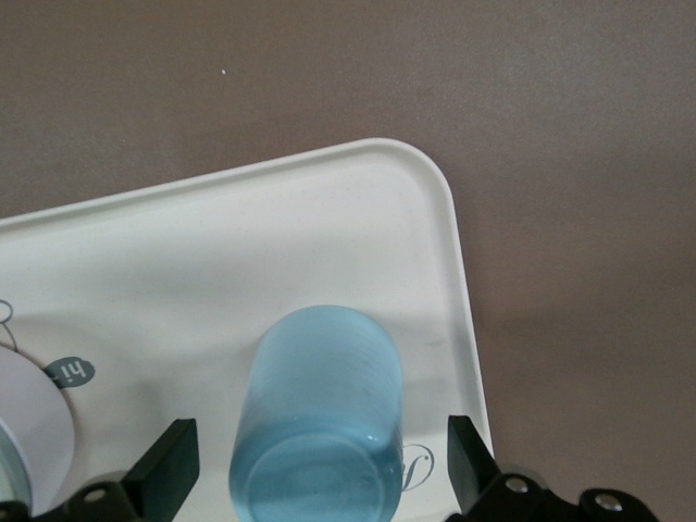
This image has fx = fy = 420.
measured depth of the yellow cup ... no yellow cup visible
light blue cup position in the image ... <319, 418>
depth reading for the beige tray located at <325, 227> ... 19.8cm
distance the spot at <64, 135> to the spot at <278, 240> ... 10.6cm
